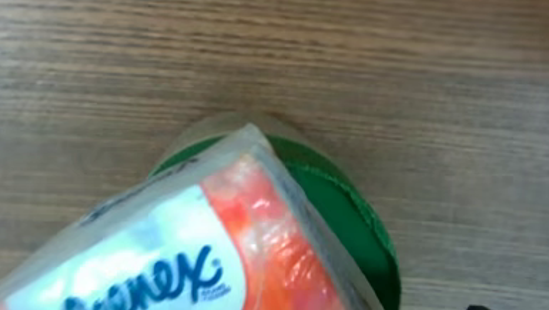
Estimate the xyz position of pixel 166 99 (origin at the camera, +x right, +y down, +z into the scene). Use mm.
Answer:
(-41, -21, 171)

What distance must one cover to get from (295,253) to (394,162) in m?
0.124

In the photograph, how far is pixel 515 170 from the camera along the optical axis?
19.0cm

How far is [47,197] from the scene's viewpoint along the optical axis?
0.174 m

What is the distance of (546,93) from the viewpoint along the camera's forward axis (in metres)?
0.185

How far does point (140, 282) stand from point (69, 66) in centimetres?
12.5

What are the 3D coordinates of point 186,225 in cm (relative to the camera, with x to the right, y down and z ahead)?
(-1.3, 1.0, 6.6)

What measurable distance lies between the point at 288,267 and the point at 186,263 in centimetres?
1.5

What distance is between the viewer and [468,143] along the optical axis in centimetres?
18.6

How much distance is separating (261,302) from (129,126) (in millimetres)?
121

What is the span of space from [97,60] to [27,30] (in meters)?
0.027

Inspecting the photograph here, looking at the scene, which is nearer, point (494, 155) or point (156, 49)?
point (156, 49)

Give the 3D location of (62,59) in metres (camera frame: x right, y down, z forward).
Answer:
(-0.079, -0.035, 0.164)

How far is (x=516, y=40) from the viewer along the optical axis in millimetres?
179

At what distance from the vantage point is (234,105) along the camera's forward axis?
174mm

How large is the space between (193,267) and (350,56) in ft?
0.414

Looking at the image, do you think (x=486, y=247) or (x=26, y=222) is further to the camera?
(x=486, y=247)

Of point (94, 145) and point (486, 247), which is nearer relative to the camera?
point (94, 145)

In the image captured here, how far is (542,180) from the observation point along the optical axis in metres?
0.192

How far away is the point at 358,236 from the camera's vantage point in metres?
0.098

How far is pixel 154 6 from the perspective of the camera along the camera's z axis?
164 mm
